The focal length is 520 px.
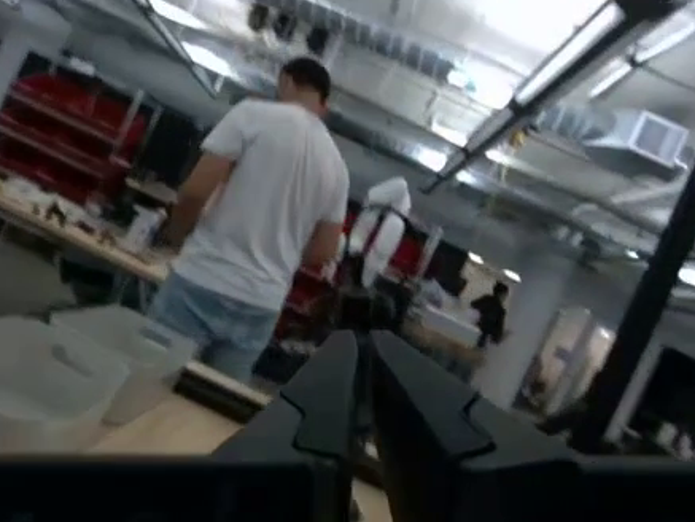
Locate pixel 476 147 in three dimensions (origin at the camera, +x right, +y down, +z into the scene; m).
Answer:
(0.909, -0.807, 3.718)

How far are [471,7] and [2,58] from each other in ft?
12.807

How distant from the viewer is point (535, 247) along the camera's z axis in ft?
16.051

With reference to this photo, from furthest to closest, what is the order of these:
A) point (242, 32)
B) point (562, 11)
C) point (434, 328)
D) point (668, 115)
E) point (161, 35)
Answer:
1. point (161, 35)
2. point (242, 32)
3. point (668, 115)
4. point (562, 11)
5. point (434, 328)

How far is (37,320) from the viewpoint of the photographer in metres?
0.545

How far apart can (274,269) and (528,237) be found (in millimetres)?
3889

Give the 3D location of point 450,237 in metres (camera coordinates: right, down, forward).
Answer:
(0.961, -0.215, 4.891)

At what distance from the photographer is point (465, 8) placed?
10.581ft

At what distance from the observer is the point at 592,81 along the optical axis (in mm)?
3523

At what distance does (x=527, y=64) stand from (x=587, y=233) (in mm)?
1978

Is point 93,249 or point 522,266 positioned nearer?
point 93,249

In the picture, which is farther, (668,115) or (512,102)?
(668,115)

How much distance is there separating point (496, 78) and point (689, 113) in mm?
1213

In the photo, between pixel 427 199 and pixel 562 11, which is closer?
pixel 562 11

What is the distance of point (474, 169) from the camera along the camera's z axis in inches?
194.40

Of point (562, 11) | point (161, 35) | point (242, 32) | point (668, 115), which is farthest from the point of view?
point (161, 35)

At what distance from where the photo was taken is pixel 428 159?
15.604 feet

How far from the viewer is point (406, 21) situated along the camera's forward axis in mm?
3534

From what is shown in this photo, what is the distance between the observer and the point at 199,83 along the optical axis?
186.75 inches

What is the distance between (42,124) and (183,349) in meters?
4.559

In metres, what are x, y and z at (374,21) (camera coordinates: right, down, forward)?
(0.178, -1.616, 3.502)

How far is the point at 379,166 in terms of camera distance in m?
4.855

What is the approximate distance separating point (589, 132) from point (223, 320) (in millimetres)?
3138
